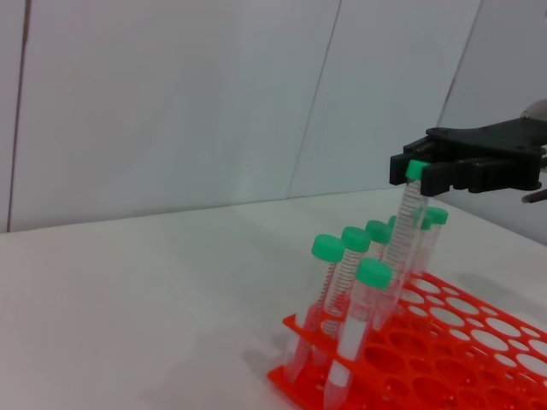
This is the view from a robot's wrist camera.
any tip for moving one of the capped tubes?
Grip gently and keep it upright.
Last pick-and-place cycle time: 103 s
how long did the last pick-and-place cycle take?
It took 103 s.
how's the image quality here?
Bright but a bit soft.
How much farther away does the spot at pixel (424, 70) sit than the spot at pixel (145, 213) (mm)?
My estimate is 273 mm.
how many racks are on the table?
There is one rack.
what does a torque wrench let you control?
It lets you control how tightly a fastener is turned.
